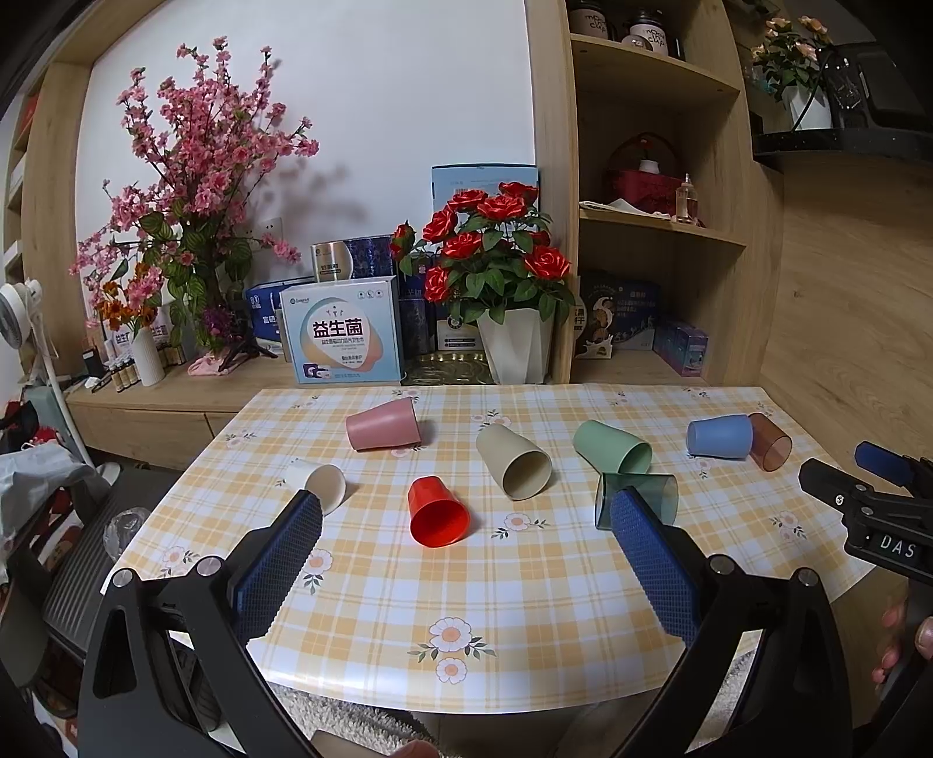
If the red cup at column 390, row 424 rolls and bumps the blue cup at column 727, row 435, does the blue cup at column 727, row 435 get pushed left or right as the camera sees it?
right
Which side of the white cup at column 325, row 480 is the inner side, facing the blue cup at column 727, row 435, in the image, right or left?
right
